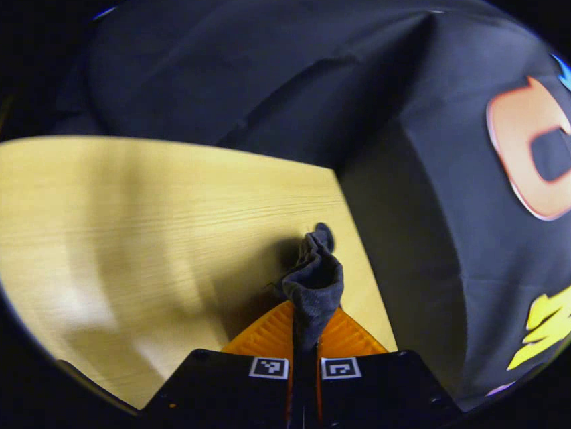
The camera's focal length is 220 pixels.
Estimate how far from the lens pixel column 468, row 341 is. Use inches. -> 9.6
Would you say pixel column 284, row 222 sits under 20 in away from the camera? -> Yes.
Depth ordering question: pixel column 253, row 204 in front of pixel column 264, row 100 relative to the camera? -> Yes.
Compute the depth of pixel column 480, row 155 in camera coordinates. Use inches. -> 9.2
